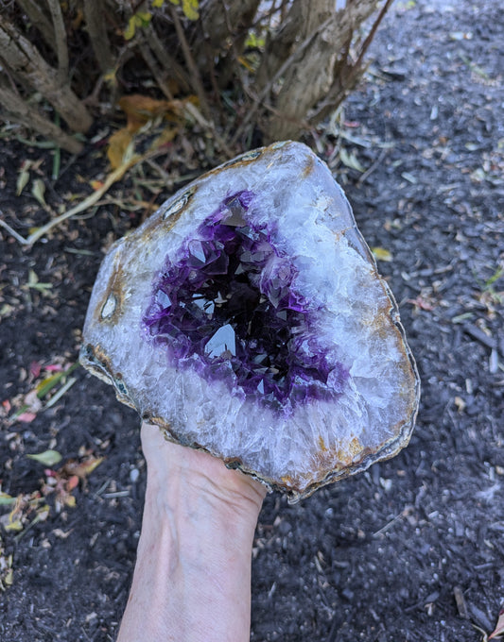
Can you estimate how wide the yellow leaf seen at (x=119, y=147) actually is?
0.028 metres
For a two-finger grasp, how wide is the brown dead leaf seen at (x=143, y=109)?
0.036 metres
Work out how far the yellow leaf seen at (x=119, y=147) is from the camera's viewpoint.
0.958 metres
